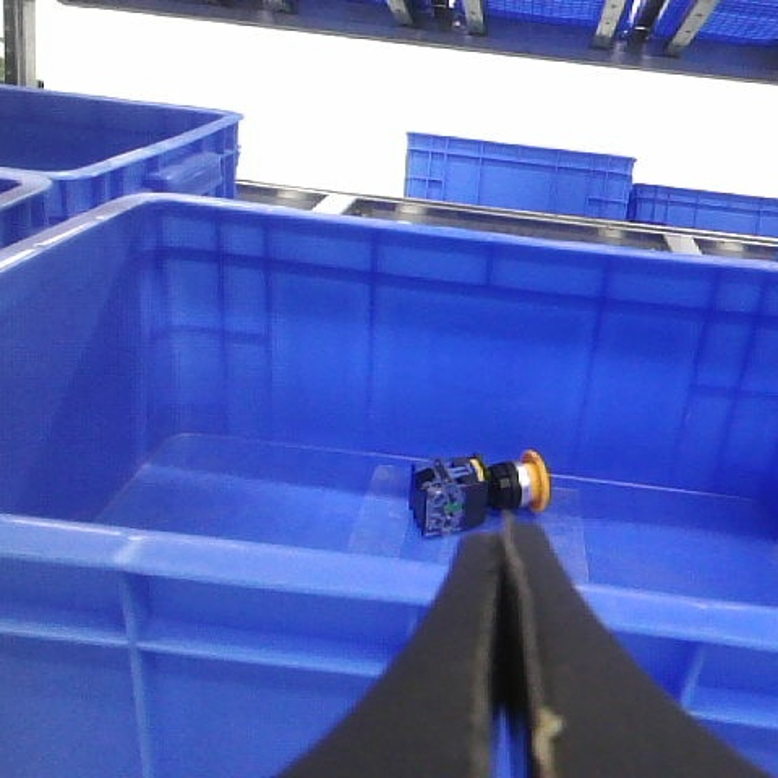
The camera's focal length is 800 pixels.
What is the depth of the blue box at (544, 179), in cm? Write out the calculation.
Physical size: about 41.8 cm
Opposite edges: (407, 164), (629, 189)
Size in pixels = sqrt((629 - 407)^2 + (189 - 164)^2) = 223 px
Distance = focal length * physical size / size in pixels = 800 * 41.8 / 223 = 150.0 cm
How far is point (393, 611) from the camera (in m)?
0.194
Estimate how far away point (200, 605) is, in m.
0.198
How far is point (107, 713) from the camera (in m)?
0.214
